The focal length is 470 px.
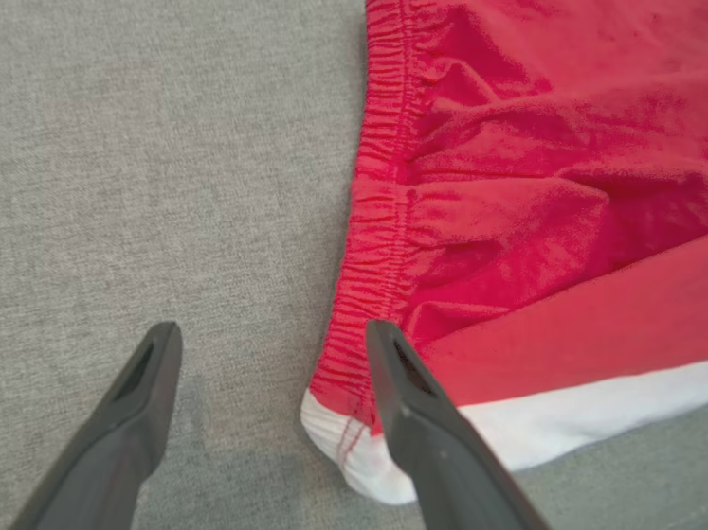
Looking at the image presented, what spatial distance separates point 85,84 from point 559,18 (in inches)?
7.41

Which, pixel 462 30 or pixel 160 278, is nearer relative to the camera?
pixel 160 278

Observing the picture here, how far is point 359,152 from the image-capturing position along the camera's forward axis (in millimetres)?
172

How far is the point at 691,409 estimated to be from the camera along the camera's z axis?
17.6 centimetres

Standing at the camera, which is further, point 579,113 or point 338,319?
point 579,113

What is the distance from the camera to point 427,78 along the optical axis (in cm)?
17.7

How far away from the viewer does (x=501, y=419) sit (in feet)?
0.476

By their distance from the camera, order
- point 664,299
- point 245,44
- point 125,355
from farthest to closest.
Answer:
point 245,44 → point 664,299 → point 125,355

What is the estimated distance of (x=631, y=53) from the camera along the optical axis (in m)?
0.205

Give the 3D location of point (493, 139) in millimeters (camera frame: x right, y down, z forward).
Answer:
(45, -41, 163)

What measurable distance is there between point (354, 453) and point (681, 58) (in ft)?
0.680

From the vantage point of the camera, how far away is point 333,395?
128 millimetres

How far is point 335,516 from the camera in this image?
144 millimetres

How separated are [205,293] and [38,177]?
0.225 ft

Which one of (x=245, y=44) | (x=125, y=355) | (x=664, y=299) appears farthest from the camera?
(x=245, y=44)

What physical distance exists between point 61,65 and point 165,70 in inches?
1.49

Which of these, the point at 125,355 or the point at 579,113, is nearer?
the point at 125,355

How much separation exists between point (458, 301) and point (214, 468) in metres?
0.090

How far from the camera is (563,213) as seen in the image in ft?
0.539

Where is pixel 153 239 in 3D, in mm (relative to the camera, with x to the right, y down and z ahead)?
(-66, -8, 146)

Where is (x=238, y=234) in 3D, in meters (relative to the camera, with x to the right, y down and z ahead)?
(-0.039, -0.010, 0.155)

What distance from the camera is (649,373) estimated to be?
0.162 meters

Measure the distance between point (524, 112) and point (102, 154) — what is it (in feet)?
0.465
